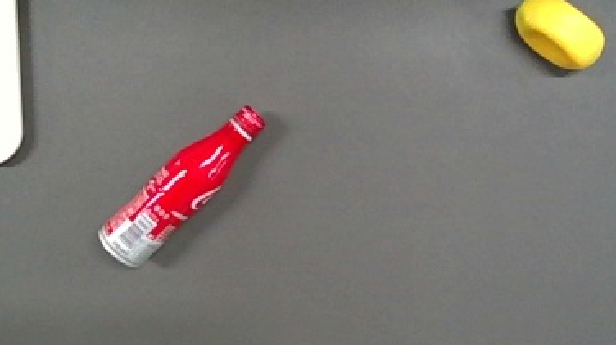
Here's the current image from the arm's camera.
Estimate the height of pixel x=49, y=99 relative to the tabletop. around 0.0 centimetres
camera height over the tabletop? around 61.9 centimetres
